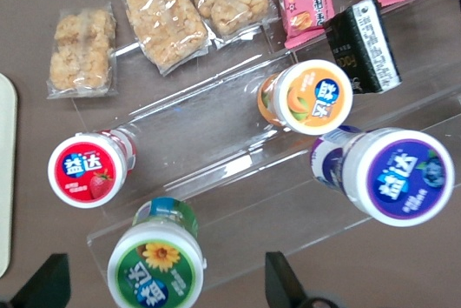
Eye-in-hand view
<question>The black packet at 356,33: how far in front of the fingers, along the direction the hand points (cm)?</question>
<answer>12.9 centimeters</answer>
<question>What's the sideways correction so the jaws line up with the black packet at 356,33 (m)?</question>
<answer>right: 0.141 meters</answer>
